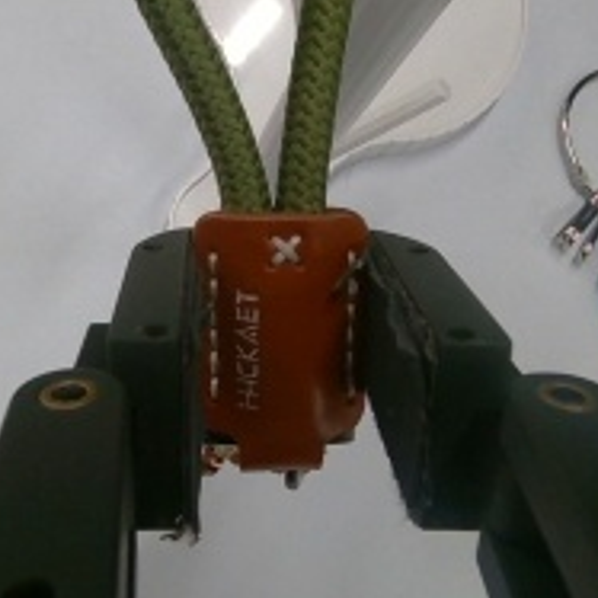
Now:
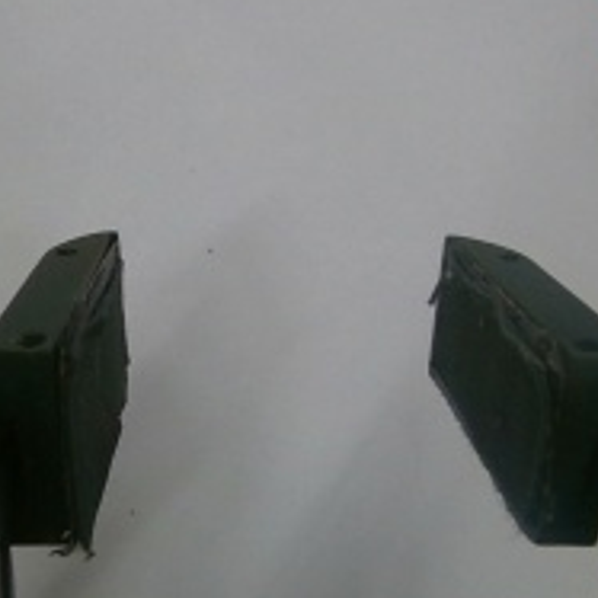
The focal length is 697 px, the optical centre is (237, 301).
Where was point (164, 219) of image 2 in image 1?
[381, 576]
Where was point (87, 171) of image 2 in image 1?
[339, 556]
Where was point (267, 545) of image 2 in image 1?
out of view
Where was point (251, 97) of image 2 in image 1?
hidden
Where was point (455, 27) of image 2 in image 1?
hidden
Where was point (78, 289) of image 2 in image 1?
on the gripper
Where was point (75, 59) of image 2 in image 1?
[320, 484]
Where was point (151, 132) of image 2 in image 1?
[366, 522]
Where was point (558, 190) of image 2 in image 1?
hidden
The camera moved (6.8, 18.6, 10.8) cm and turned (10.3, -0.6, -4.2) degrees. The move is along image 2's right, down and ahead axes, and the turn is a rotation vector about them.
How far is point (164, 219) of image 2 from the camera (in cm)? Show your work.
In image 1: (381, 576)
Lens distortion: small
Without the rotation = (381, 576) rotated by (-10.3, 0.6, 4.2) degrees = (375, 746)
Parallax in y = 746 - 219 = 527 px
Pixels from centre = 746 - 301 = 445 px
Depth = (focal length * move down - pixels from centre * move ahead) / parallax = (697 * 18.6 - 445 * 10.8) / 527 = (12964.2 - 4806) / 527 = 8158.2 / 527 = 15.5 cm
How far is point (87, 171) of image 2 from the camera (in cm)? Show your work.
In image 1: (339, 556)
Lens distortion: small
Without the rotation = (339, 556) rotated by (-10.3, 0.6, 4.2) degrees = (330, 718)
Parallax in y = 718 - 171 = 547 px
Pixels from centre = 718 - 301 = 417 px
Depth = (focal length * move down - pixels from centre * move ahead) / parallax = (697 * 18.6 - 417 * 10.8) / 547 = (12964.2 - 4503.6) / 547 = 8460.6 / 547 = 15.5 cm
